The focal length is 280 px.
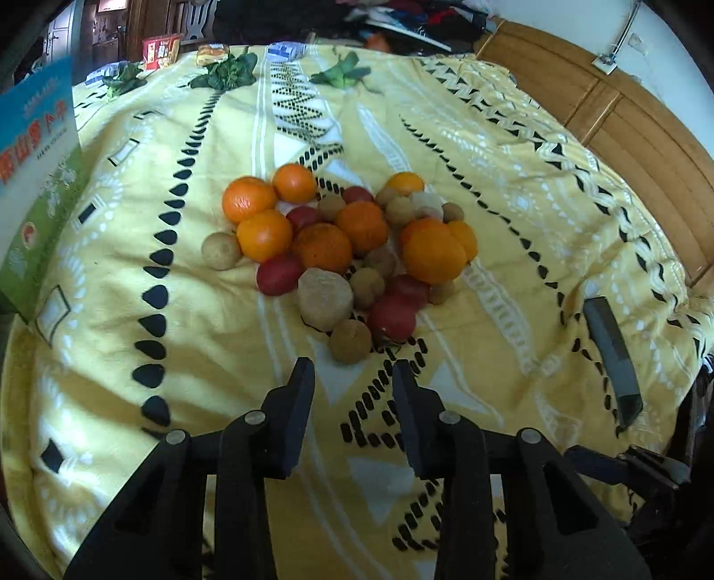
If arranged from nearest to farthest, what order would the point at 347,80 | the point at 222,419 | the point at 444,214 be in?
the point at 222,419 < the point at 444,214 < the point at 347,80

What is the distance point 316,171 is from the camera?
23.1cm

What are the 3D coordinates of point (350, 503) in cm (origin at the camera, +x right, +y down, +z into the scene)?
(-0.2, 9.6, 10.2)

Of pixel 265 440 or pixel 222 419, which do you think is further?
pixel 222 419

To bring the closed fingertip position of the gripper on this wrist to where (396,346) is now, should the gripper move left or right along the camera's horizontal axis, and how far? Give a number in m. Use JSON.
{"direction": "right", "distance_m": 0.025}

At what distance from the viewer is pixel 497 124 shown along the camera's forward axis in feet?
1.623

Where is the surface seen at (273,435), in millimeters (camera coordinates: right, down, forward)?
(-24, 41, 71)

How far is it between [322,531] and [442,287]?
16.8 cm

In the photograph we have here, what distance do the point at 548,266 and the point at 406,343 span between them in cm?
19.4

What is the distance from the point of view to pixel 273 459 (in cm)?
6.4

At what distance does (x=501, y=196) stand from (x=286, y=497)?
1.256 feet

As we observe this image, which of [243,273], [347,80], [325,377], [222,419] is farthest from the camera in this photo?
[347,80]

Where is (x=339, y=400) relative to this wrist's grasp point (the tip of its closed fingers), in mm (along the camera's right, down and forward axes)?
(-8, 17, 2)

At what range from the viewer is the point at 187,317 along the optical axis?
0.436ft

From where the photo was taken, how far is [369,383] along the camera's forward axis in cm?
14.3

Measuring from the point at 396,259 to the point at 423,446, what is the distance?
143 mm

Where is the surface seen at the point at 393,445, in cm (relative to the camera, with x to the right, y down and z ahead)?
(1.8, 7.2, 11.9)

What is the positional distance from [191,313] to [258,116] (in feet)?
0.833

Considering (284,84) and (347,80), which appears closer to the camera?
(284,84)

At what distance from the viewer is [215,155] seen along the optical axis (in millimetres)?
210

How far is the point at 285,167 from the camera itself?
206mm

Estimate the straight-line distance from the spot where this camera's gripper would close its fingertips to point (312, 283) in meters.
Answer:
0.055

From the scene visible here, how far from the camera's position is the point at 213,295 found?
5.80 inches

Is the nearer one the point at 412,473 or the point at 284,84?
the point at 412,473

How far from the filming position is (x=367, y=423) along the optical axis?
126mm

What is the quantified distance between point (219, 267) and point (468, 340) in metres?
0.170

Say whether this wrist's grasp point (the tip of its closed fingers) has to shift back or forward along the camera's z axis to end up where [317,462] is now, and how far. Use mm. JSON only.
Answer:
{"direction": "back", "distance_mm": 22}
